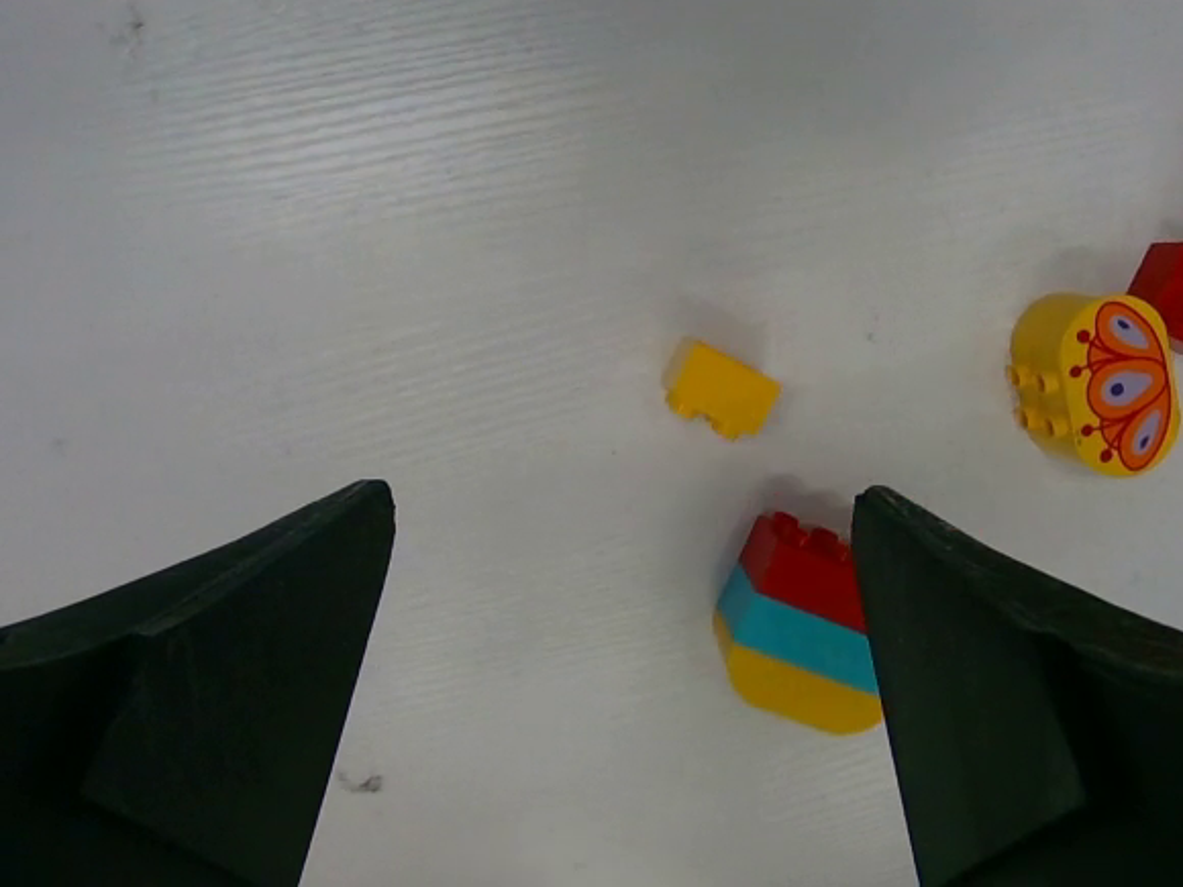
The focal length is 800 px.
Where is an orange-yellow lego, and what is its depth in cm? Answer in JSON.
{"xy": [1090, 372], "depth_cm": 26.1}
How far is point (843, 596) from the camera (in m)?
0.267
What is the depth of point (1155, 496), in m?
0.305
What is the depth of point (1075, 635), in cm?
7.8
